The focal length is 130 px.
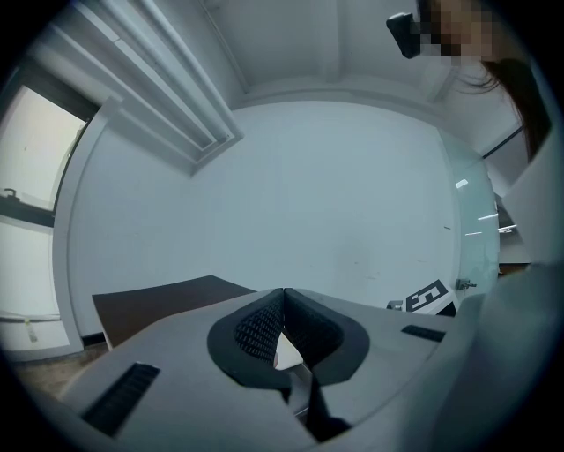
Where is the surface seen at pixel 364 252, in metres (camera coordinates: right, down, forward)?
(0.559, 0.186, 0.830)

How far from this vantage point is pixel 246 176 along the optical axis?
3.657 ft

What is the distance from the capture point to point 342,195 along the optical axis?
0.921 meters

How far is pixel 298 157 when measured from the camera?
104.0cm

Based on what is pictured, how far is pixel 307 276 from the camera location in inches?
34.69

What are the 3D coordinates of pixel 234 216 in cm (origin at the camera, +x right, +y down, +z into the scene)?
(-40.6, -7.1, 107.1)

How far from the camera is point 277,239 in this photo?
3.175 feet

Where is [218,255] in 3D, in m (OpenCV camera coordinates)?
(-0.545, 0.257, 1.048)

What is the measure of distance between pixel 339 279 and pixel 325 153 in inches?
38.66

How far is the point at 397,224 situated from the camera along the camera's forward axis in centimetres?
80.6

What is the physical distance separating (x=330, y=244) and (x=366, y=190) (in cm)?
49.0

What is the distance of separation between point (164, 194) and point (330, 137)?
163.4cm

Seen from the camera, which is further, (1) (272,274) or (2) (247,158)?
(2) (247,158)

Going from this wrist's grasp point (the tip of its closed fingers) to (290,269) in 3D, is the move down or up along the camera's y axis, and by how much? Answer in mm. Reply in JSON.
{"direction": "down", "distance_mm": 262}

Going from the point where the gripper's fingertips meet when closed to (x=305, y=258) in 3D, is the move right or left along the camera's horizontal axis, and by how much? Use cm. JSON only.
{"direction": "right", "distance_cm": 14.4}

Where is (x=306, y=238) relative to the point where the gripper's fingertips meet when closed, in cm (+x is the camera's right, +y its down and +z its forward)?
(15.2, 4.3, 81.6)

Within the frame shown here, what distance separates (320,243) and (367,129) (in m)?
1.145

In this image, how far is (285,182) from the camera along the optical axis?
102.7 cm

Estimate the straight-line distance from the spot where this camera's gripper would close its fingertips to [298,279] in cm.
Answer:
85.2

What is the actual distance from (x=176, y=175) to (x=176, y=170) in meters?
0.046

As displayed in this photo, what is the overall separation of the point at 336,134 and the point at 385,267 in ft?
3.776

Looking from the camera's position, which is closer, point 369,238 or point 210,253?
point 369,238

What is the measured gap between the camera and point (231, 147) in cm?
122.0

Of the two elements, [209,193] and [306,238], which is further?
[209,193]

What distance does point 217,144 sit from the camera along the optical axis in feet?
4.209
